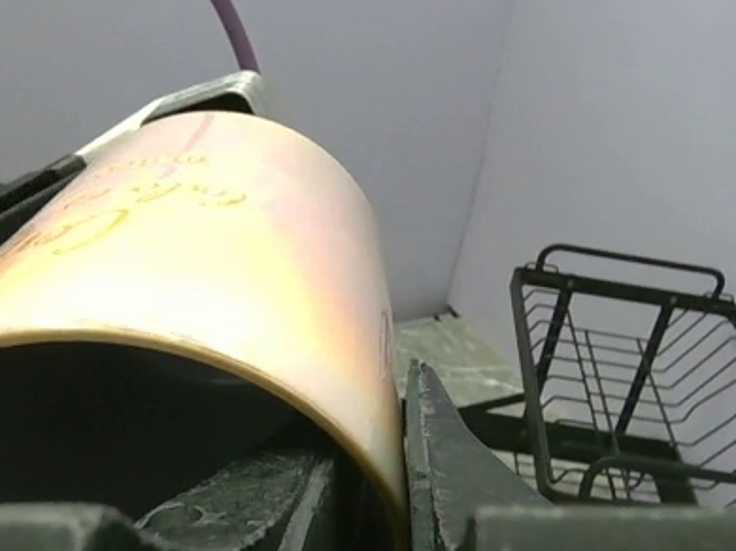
In this image, the depth of the surface at 121,317 is roughly 9.5 cm.
The distance from the camera to the surface at 453,57 is 86.6 cm.
By my estimate, the surface at 604,344 is 78.3 cm from the camera.
The surface at 365,4 appears at a camera distance of 78.2 cm.
Seen from the camera, the surface at 391,59 lies at a depth of 83.0 cm.
The depth of the surface at 353,78 is 82.2 cm.
The surface at 733,182 sits 62.5 cm from the camera.
